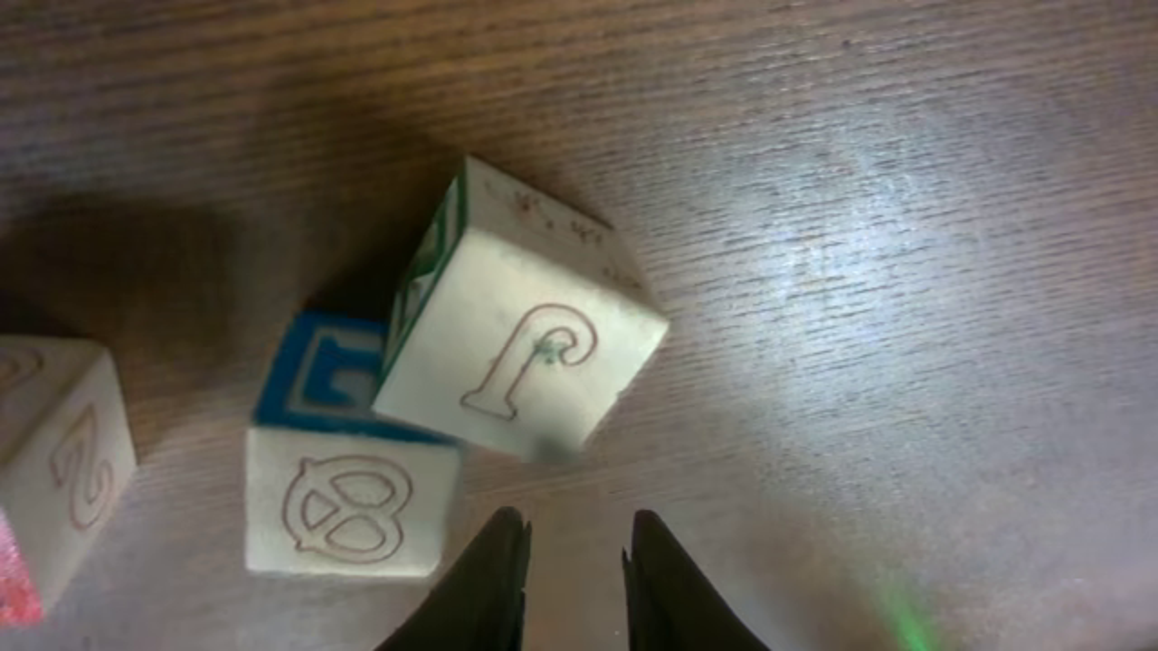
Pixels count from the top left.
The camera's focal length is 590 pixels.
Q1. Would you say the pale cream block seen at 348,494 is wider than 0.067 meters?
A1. Nope

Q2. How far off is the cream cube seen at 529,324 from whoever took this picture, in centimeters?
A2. Approx. 8 centimeters

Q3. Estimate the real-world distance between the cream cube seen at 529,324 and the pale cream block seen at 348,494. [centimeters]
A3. Approx. 4 centimeters

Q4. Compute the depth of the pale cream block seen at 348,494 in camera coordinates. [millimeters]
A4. Approx. 85 millimeters

